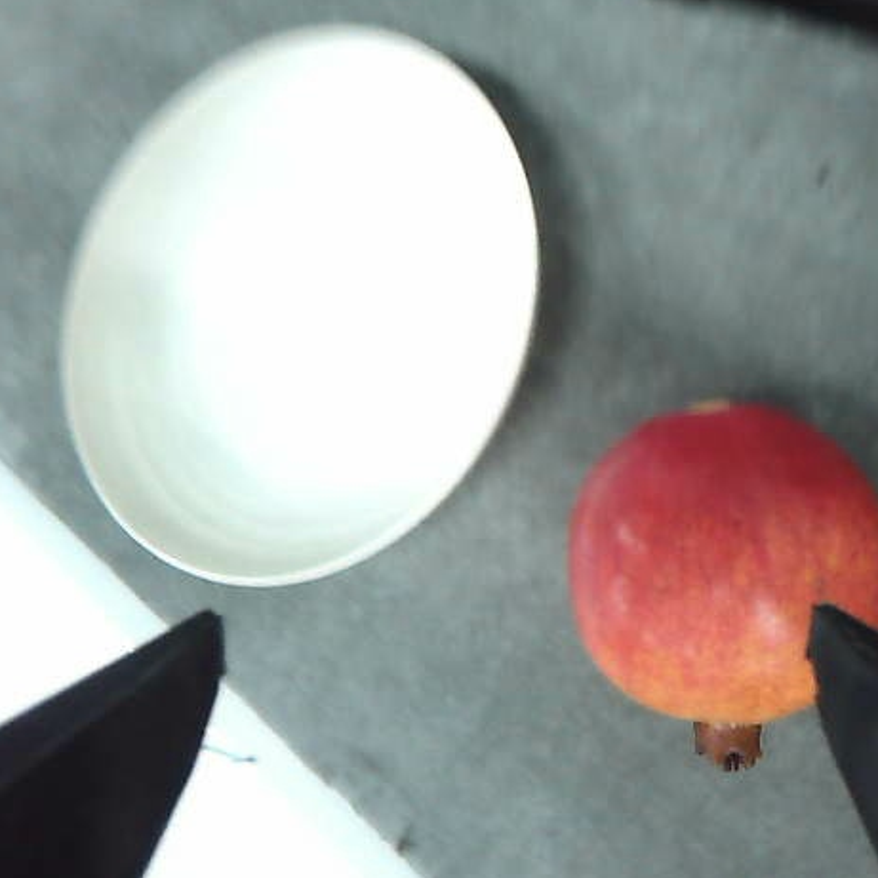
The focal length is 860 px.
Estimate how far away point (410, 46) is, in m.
0.30
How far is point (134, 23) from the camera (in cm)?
39.4
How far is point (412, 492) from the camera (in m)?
0.28
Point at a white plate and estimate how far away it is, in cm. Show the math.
Pixel: (299, 313)
Opposite edges: (164, 556), (438, 53)
Size in the image = √((438 - 164)² + (556 - 53)²) = 573 px
Physical size ≈ 20.0 cm
Depth = focal length · physical size / size in the image = 860 · 20.0 / 573 = 30.0 cm
